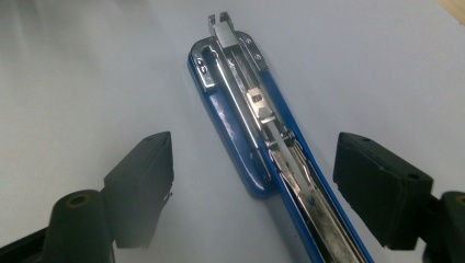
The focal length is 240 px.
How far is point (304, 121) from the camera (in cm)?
18.2
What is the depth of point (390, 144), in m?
0.176
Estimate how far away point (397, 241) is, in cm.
6.9
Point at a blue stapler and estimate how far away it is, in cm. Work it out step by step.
Pixel: (246, 105)
Edge pixels: (237, 167), (301, 133)
Apparent size = √((301 - 237)² + (167 - 133)²) = 72 px
Actual size ≈ 4.6 cm
Distance = focal length · actual size / apparent size = 240 · 4.6 / 72 = 15.3 cm
